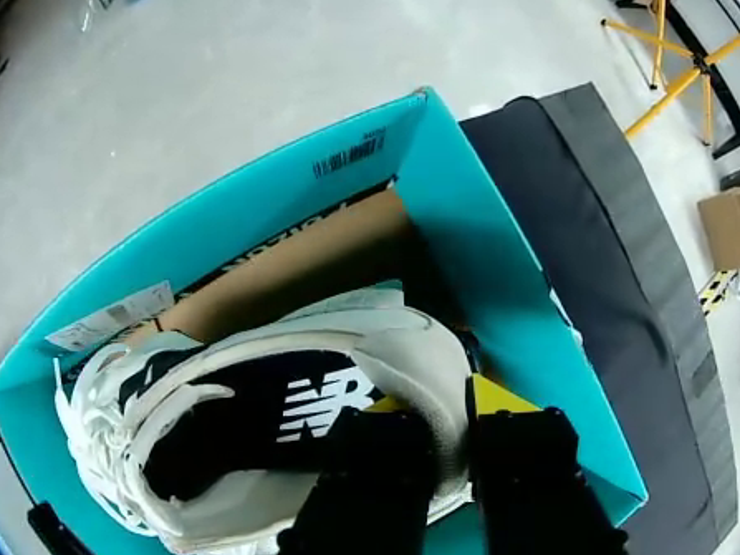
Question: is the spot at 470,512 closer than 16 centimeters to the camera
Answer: no

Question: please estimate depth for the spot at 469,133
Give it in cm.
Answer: 31.5 centimeters

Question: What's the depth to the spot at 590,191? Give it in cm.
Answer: 31.5 centimeters

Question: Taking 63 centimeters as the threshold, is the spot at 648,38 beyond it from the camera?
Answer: yes

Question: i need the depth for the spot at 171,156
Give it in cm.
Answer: 107.2 centimeters

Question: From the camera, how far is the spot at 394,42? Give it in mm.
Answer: 1139 millimeters

